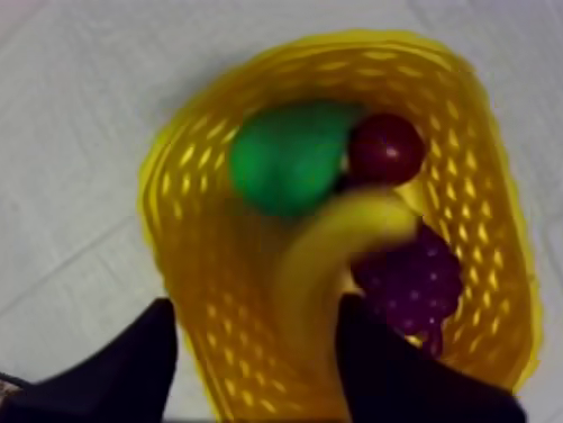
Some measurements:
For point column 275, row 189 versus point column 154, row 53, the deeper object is point column 154, row 53.
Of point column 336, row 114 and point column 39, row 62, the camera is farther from point column 39, row 62.
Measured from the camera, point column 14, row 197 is 32.0 centimeters away.
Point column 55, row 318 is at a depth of 32.2 centimeters.
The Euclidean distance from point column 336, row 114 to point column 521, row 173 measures 15.6 centimeters.
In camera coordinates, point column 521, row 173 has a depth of 29.2 centimeters.
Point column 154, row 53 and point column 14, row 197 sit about 17.0 centimeters from each other.
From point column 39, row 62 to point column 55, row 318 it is 21.7 centimeters.
